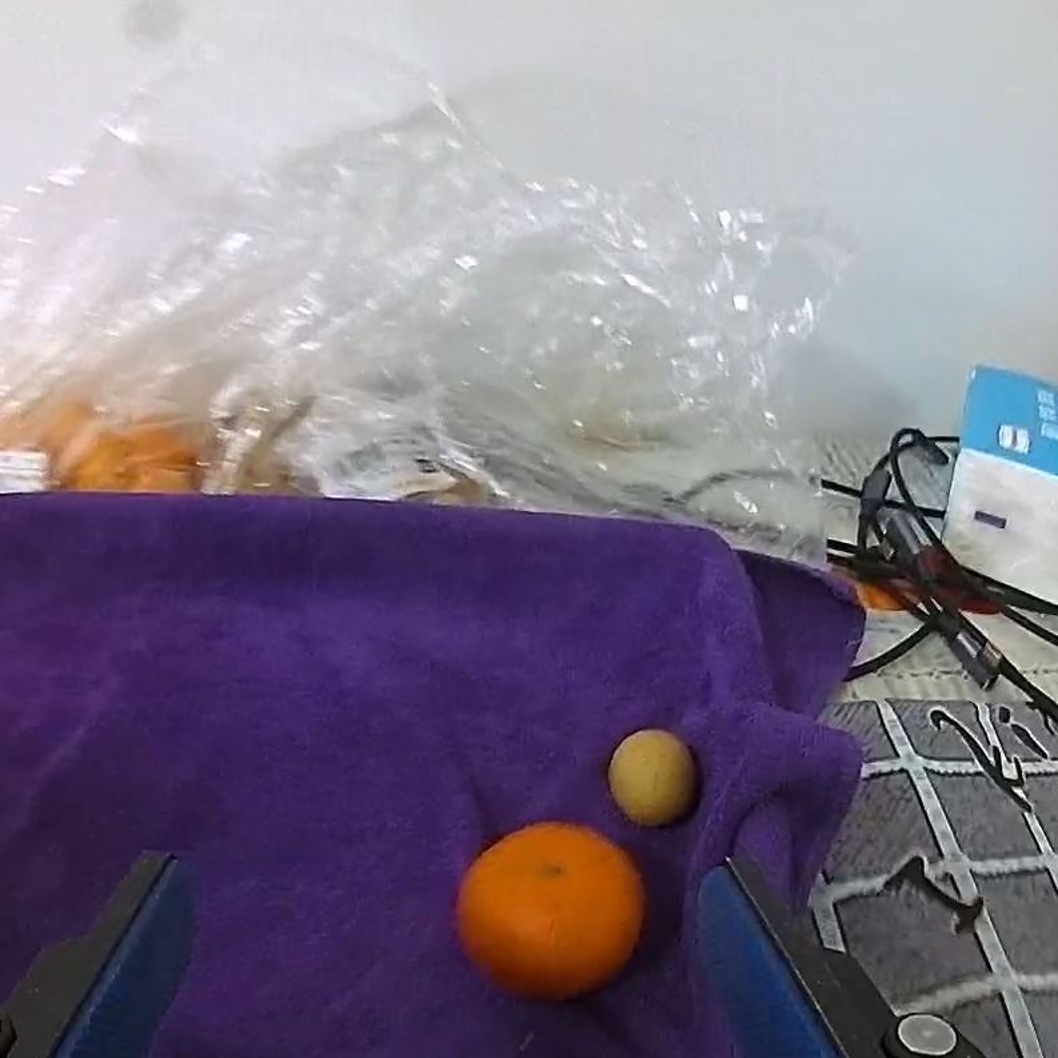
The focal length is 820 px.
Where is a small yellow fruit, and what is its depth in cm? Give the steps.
Position in the image: (653, 774)
Edges: (641, 730), (665, 826)
Span in the image = sqrt((665 - 641)^2 + (826 - 730)^2) = 99 px
Actual span: about 2.6 cm
Distance = focal length * actual span / span in the image = 820 * 2.6 / 99 = 21.5 cm
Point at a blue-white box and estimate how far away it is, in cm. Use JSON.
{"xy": [1043, 511], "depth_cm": 27.0}
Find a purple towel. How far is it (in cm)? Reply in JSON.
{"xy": [323, 678], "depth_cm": 26.3}
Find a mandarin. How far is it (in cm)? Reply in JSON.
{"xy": [550, 911], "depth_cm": 16.8}
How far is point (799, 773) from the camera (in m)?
0.175
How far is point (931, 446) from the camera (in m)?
0.379
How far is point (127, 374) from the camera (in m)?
0.356
